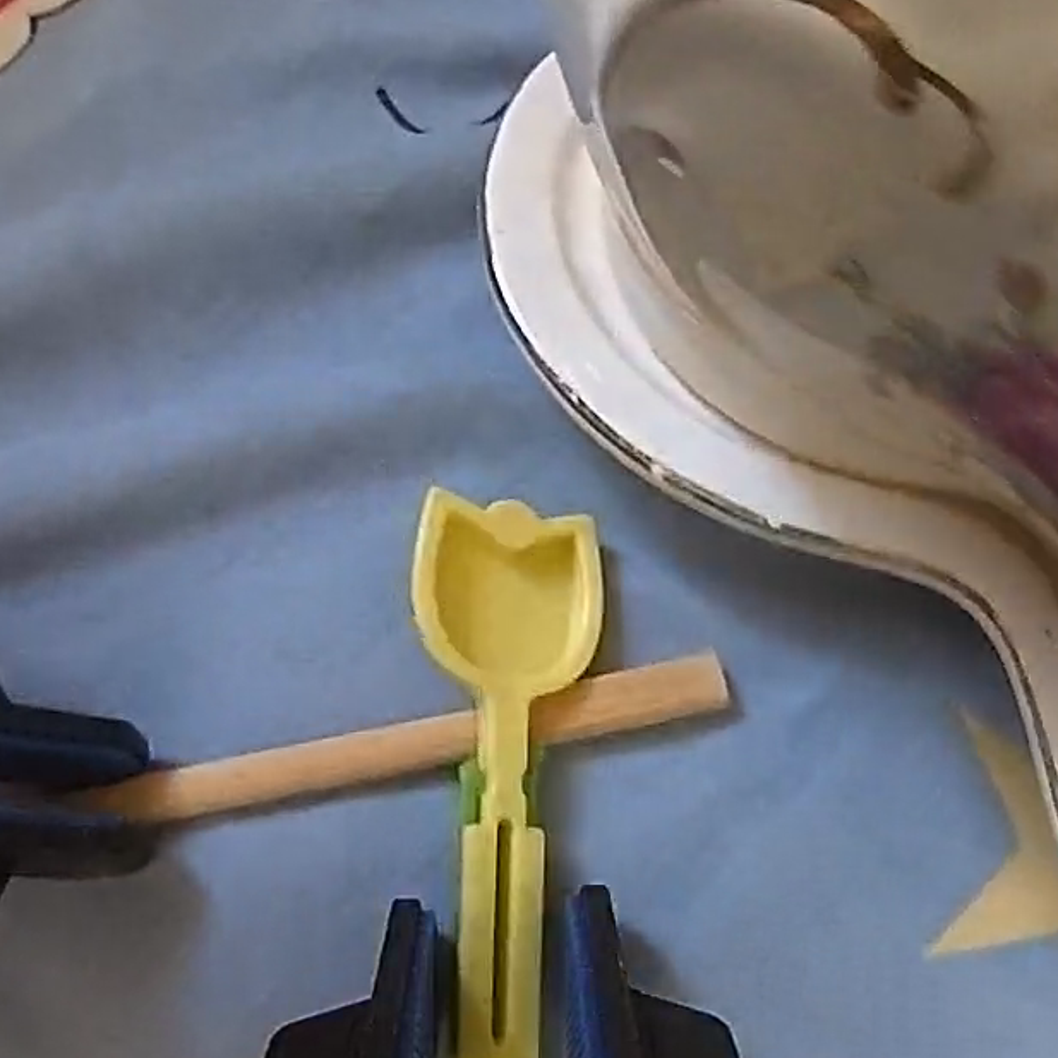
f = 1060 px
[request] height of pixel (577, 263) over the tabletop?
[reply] about 1.8 cm
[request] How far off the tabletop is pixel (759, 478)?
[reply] about 2.0 cm
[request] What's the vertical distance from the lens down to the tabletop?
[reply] about 13.0 cm
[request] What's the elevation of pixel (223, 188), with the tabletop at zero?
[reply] about 0.0 cm
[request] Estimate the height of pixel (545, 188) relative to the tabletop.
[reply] about 1.8 cm
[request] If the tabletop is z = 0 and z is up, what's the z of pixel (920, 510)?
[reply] about 2.2 cm
